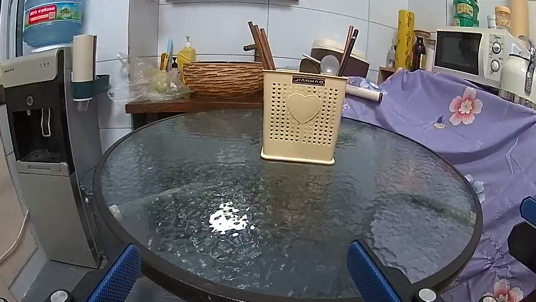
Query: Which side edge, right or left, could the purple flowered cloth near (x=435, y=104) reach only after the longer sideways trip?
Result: left
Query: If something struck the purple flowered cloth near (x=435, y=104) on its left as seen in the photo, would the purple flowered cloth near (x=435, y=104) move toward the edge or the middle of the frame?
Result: the edge
